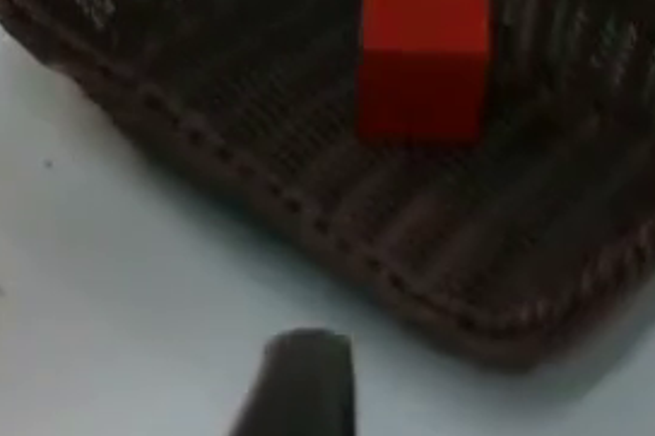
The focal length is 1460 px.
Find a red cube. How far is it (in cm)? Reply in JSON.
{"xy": [425, 66], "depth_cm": 55.0}
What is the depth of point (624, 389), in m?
0.504
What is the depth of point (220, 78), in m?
0.607
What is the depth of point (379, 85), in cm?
55.9
